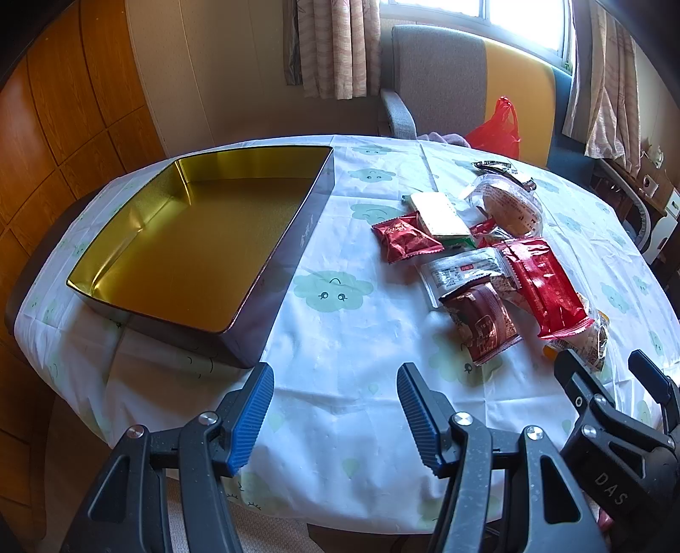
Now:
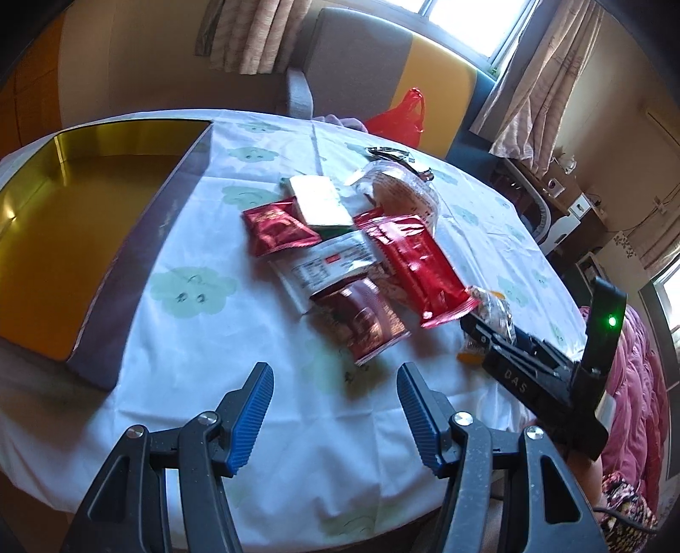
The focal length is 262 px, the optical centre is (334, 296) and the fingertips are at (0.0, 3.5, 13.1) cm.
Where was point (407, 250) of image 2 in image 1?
[532, 268]
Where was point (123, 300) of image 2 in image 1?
[269, 296]
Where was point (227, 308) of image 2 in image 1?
[365, 305]
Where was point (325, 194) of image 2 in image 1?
[443, 208]
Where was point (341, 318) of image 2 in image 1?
[465, 320]
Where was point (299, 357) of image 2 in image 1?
[427, 348]
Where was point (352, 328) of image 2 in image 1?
[473, 330]
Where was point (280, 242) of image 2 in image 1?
[409, 250]
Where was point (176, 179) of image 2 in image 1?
[310, 198]
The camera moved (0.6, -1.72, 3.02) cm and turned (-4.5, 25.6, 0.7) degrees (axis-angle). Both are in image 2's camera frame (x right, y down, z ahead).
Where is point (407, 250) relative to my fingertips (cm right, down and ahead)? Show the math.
Match in image 1: (532, 268)
Lens distortion: too large to triangulate
Depth ≈ 22.1 cm
Right of the camera ≈ 6.4 cm
Down from the camera ≈ -4.0 cm
Offset = (right, down, depth) - fingertips = (6.4, -4.0, 22.1) - (0.0, 3.5, 13.1) = (6.4, -7.5, 9.0) cm
If I closed now, would that point be between the fingertips? no
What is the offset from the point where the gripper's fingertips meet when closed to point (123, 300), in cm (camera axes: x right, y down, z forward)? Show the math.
Match in image 1: (269, 296)
Lens distortion: too large to triangulate
Depth ≈ 12.3 cm
Right of the camera ≈ -13.1 cm
Down from the camera ≈ 0.3 cm
Offset = (right, down, depth) - fingertips = (-13.1, 0.3, 12.3) - (0.0, 3.5, 13.1) = (-13.1, -3.2, -0.8) cm
If I closed now, would that point be between the fingertips? no
